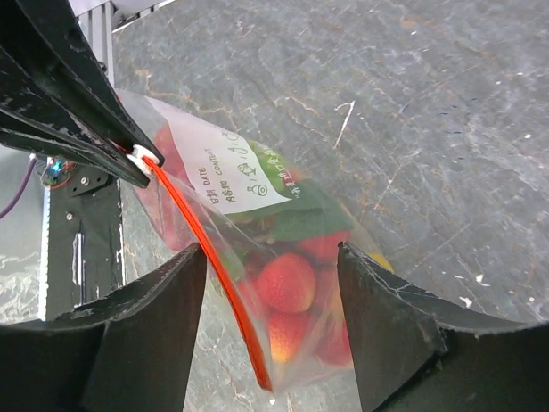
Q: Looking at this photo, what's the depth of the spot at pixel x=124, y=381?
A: Estimated at 67 mm.
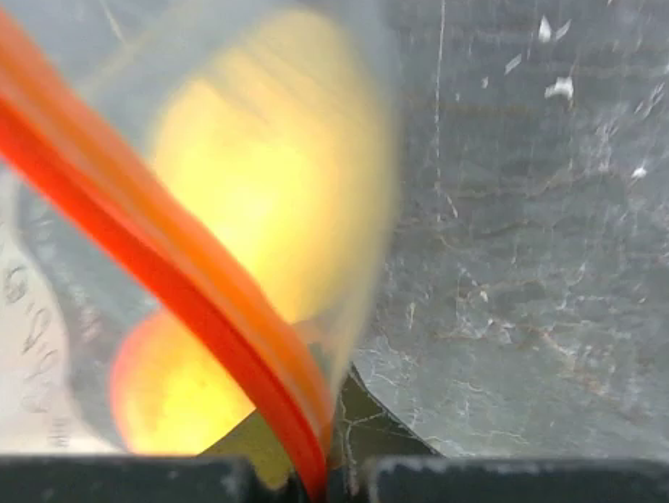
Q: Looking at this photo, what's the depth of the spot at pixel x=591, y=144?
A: Estimated at 233 mm.
